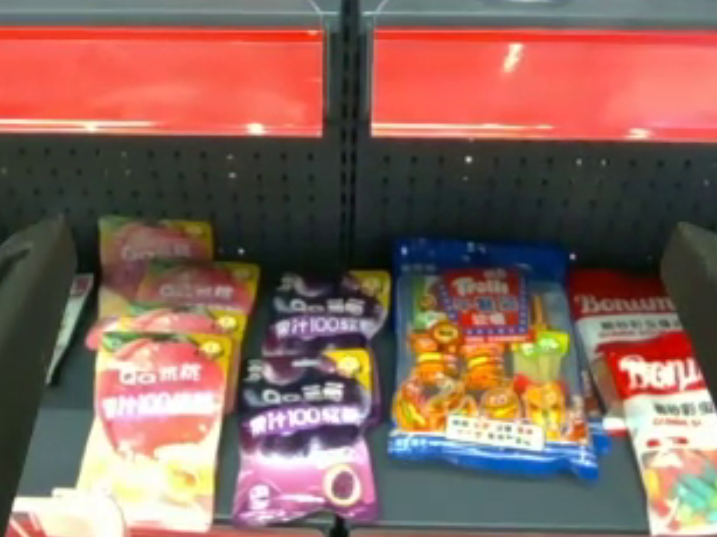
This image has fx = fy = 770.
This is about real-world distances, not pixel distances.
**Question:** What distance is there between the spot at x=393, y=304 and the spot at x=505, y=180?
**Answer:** 15.2 centimeters

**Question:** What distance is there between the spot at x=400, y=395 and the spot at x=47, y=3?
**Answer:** 41.8 centimeters

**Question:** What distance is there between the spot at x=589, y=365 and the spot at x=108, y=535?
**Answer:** 44.7 centimeters

